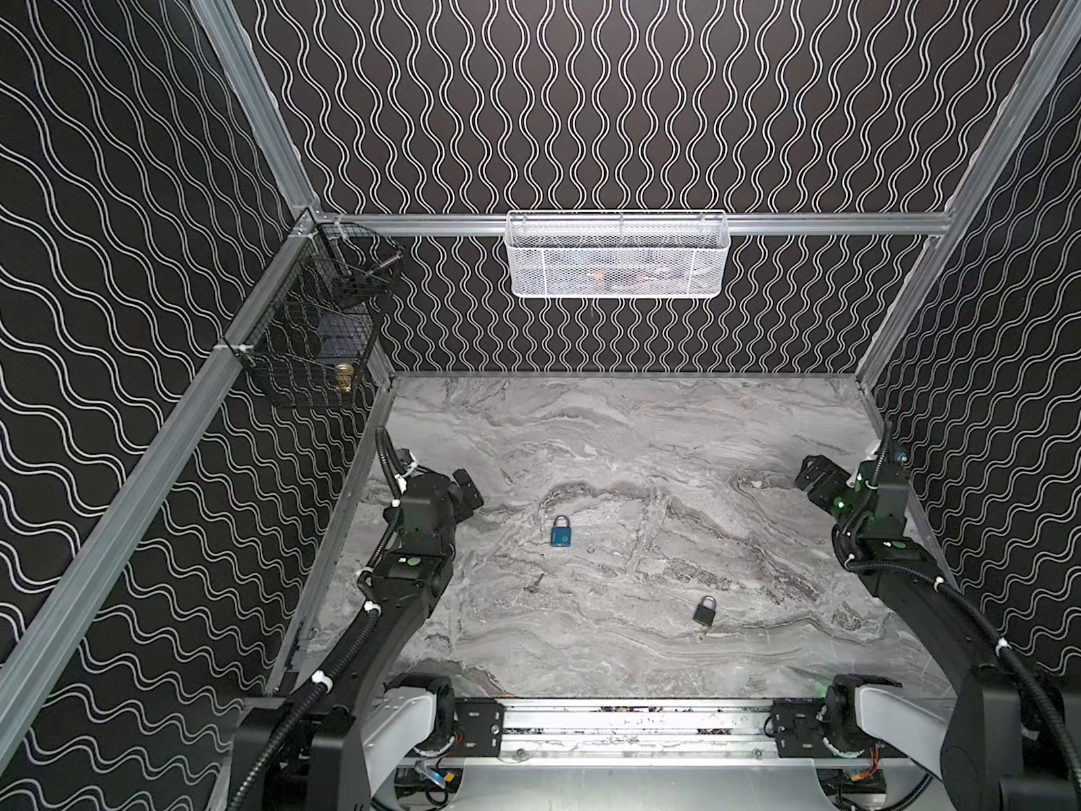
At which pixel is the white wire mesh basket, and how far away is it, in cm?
(680, 260), 95.9 cm
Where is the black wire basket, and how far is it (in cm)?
(325, 301), 101.2 cm
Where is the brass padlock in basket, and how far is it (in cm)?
(344, 370), 82.5 cm
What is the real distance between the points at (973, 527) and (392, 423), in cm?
117.9
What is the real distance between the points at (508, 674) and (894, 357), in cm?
105.1
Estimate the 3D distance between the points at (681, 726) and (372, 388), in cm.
99.4
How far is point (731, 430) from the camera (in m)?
1.12
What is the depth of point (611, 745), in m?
0.75
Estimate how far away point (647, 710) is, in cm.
78.7
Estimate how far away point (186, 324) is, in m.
0.66
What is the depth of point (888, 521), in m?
0.66
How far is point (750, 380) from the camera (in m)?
1.22
